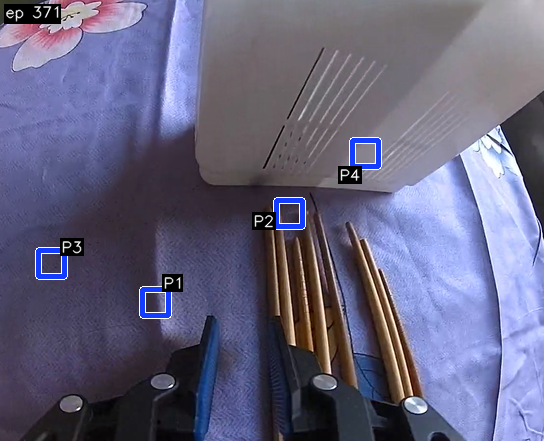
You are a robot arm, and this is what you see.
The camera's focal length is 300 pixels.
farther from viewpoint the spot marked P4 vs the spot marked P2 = the spot marked P2
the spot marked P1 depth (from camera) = 0.12 meters
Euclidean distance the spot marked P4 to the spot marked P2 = 0.05 meters
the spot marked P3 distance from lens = 0.12 meters
